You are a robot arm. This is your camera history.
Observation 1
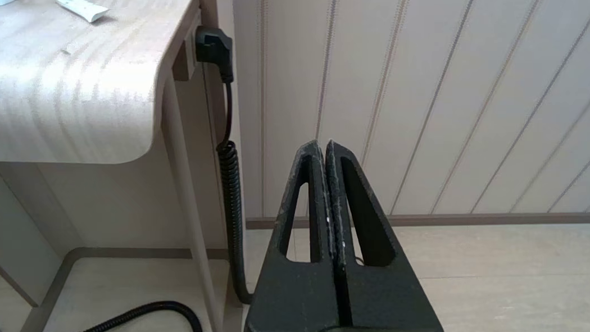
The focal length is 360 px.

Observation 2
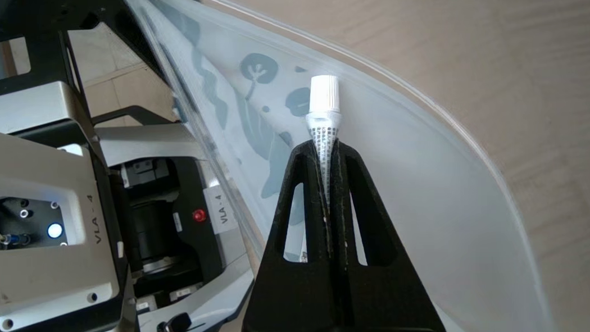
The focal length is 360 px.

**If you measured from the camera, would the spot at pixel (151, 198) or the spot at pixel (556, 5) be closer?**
The spot at pixel (556, 5)

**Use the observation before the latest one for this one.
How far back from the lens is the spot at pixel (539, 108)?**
802mm

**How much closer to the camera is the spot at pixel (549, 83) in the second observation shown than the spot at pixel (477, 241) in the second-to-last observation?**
732mm

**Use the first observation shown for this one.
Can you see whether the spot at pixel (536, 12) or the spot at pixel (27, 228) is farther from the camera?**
The spot at pixel (27, 228)

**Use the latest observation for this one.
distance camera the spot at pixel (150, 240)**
856mm

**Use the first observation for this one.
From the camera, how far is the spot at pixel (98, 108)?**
232mm

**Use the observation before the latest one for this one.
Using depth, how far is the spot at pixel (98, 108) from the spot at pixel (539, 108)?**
887mm

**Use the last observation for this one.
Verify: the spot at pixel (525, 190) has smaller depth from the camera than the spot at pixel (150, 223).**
Yes

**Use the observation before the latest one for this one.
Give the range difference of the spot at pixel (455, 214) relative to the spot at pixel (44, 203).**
210mm

